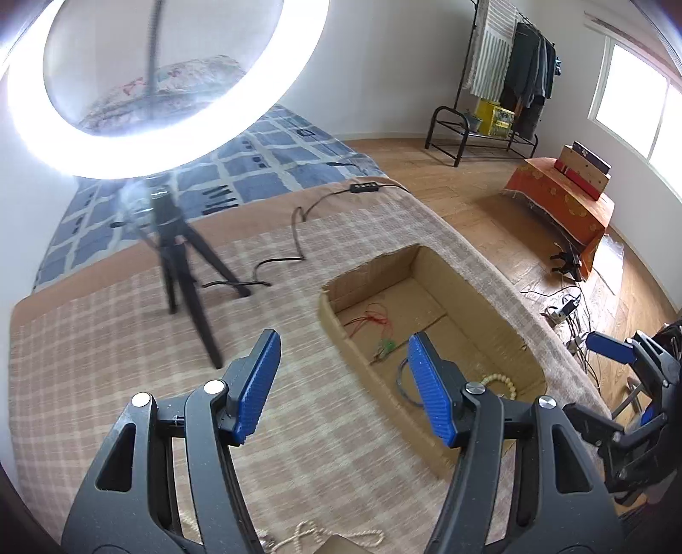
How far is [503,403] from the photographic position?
0.066 m

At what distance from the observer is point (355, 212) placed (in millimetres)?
495

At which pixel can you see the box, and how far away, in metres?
[482, 307], 0.297 metres

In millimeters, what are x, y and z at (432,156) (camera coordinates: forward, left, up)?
(1696, -650, 810)

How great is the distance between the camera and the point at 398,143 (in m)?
1.785

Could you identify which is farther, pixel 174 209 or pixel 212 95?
pixel 174 209

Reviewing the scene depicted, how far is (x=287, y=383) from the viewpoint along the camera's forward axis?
0.267 m

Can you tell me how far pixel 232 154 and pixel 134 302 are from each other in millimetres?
573

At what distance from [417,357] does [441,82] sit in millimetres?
2320

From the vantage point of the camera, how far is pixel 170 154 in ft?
0.496

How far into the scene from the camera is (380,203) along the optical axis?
1.756ft

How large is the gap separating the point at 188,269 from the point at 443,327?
31.4 centimetres

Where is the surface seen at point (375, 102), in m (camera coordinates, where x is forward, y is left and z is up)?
(1.577, -0.236, 1.177)

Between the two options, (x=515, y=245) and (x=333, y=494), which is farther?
(x=515, y=245)

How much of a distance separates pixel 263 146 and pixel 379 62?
1255mm

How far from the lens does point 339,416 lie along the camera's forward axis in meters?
0.246

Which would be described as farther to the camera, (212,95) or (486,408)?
(212,95)

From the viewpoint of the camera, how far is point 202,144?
16.1 centimetres
